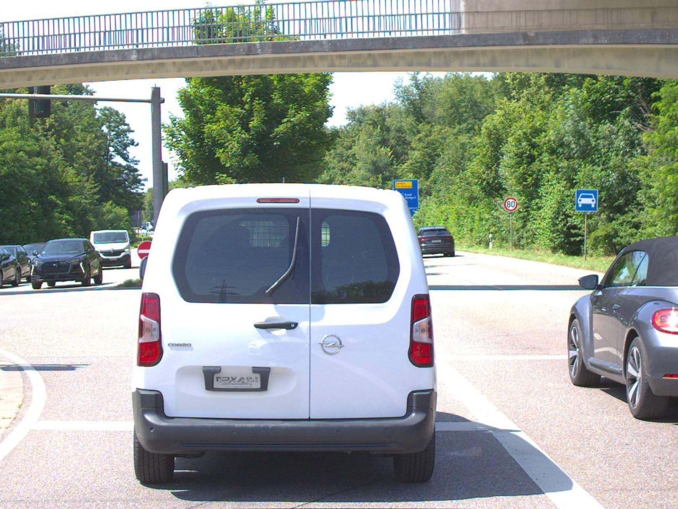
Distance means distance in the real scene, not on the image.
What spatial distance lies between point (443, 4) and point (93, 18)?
9.52 m

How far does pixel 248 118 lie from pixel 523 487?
38927mm

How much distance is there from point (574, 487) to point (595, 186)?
50.8 meters

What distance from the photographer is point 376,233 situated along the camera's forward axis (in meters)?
8.12

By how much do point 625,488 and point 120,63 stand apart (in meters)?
32.1

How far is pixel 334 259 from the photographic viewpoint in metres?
8.03

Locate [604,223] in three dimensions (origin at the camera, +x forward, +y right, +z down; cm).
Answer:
(5828, 1066, -124)

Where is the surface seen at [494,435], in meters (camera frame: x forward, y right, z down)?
(10.93, 1.17, 1.35)

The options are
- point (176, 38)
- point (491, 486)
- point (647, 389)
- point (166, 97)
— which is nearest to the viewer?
point (491, 486)

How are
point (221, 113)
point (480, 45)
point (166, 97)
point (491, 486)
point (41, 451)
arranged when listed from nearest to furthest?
point (491, 486) → point (41, 451) → point (480, 45) → point (166, 97) → point (221, 113)

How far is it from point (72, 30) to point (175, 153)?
4.86 meters

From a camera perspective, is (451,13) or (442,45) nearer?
(442,45)

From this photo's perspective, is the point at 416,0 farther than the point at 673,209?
No

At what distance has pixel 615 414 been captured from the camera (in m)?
12.3

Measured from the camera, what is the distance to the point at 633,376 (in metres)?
12.2

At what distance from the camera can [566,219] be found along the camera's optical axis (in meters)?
66.1

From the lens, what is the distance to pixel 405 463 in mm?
8059

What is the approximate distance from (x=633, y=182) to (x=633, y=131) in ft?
7.65

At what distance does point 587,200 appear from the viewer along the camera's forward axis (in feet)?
181

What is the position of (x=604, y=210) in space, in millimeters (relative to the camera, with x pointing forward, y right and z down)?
(55602, 10188, -1682)

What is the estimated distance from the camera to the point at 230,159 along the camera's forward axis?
48.6 metres

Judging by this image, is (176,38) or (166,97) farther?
(166,97)

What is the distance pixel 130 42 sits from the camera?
125ft
